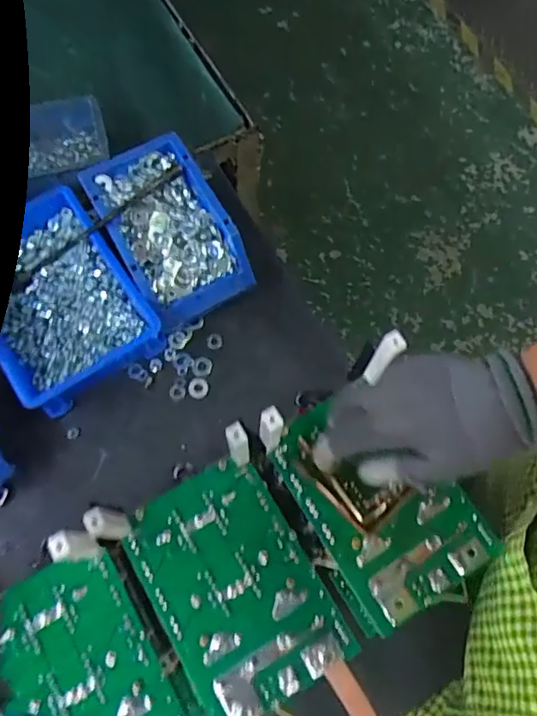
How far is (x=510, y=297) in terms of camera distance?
1399 millimetres

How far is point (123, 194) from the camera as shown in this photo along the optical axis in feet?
1.943

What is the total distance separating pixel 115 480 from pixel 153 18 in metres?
0.567

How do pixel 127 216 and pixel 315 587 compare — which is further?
pixel 127 216

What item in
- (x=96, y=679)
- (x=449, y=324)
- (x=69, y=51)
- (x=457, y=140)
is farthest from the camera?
(x=457, y=140)

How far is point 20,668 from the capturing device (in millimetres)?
392

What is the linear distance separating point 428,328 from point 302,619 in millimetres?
1072

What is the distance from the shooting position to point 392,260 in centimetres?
143.2

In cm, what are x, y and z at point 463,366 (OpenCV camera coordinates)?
(12.8, 0.5, 37.6)

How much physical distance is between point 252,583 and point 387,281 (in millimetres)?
1095

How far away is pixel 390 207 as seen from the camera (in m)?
1.460

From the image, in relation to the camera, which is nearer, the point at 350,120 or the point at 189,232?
the point at 189,232

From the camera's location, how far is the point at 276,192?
4.873 feet

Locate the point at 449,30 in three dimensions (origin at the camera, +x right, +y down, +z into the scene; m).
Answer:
(0.513, -0.931, 1.620)

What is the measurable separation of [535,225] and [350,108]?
57.5cm

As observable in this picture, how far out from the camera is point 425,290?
1412mm

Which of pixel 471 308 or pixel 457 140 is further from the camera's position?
pixel 457 140

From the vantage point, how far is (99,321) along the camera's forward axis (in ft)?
1.953

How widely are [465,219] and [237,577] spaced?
129.0cm

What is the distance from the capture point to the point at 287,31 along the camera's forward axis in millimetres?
1603

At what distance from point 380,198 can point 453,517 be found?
116.8cm

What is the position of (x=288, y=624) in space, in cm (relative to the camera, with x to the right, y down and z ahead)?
(1.4, 18.9, 40.4)

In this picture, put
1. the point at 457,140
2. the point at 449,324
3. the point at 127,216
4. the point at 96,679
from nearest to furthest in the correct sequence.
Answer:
1. the point at 96,679
2. the point at 127,216
3. the point at 449,324
4. the point at 457,140
